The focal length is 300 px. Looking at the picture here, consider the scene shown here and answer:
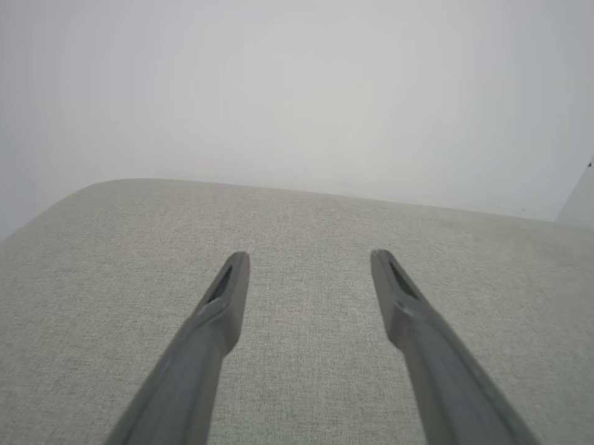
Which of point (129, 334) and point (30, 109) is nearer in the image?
point (129, 334)

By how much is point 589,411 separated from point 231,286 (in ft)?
1.00

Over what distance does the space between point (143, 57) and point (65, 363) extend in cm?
54.3

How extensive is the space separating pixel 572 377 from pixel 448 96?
541 millimetres

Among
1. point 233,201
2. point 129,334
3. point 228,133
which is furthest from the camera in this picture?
point 228,133

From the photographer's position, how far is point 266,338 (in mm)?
249

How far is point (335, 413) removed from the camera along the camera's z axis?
209 mm

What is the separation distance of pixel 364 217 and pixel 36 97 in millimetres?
670

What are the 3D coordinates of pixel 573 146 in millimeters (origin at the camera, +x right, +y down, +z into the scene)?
(643, -176, 661)

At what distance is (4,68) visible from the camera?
0.56 meters

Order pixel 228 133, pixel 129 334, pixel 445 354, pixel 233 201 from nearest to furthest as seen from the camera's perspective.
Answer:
pixel 445 354, pixel 129 334, pixel 233 201, pixel 228 133

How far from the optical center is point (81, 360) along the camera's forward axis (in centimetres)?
22.5

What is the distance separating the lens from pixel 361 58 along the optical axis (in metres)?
0.57

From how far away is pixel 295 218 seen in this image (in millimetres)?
418

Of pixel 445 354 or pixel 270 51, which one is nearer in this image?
pixel 445 354

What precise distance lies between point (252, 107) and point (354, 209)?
0.32m

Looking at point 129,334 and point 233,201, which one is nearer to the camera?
point 129,334

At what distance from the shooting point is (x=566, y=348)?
0.859ft

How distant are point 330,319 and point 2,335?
259 mm

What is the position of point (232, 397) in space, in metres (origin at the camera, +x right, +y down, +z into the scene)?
(-0.043, 0.119, 0.212)

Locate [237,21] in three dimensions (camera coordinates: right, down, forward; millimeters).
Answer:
(-105, -358, 531)

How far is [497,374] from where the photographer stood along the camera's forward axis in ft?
0.78

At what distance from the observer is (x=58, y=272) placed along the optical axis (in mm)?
303
